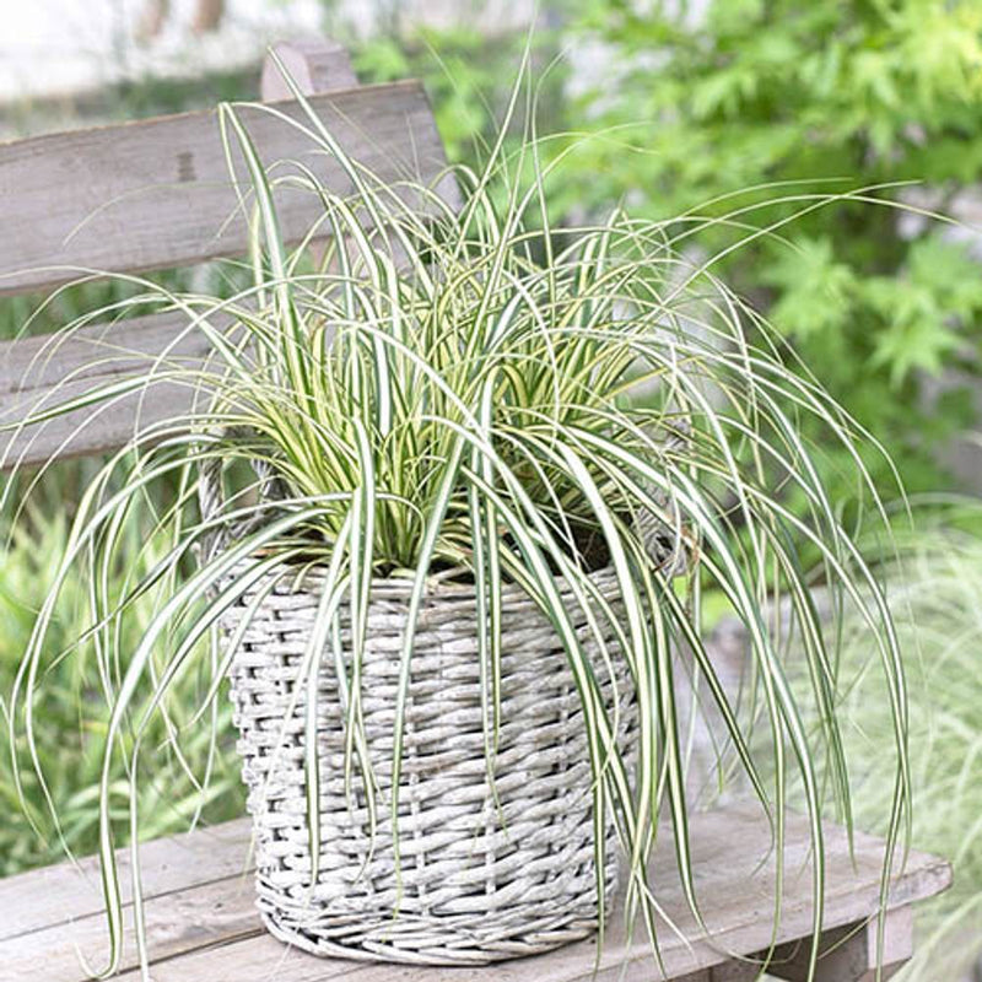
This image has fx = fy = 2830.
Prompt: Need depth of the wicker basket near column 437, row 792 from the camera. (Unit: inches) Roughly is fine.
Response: roughly 66 inches

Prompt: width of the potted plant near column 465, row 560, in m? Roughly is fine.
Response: roughly 0.52 metres

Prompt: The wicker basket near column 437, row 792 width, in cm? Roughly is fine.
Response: roughly 28 centimetres

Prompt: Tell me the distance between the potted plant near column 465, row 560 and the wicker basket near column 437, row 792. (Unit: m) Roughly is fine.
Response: roughly 0.14 metres

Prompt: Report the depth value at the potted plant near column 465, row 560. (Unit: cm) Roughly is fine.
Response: roughly 169 centimetres

